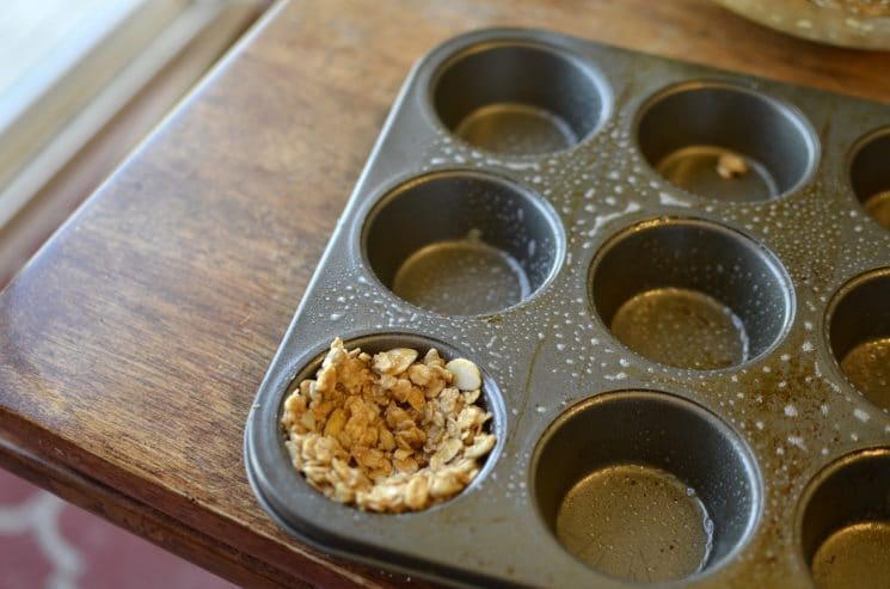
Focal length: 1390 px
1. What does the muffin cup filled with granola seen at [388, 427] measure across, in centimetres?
about 6.6 cm
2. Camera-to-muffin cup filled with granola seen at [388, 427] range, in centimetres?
about 44.0 cm
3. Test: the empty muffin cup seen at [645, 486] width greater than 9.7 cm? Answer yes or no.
no
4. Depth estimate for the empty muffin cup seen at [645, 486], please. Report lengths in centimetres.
about 45.1 cm
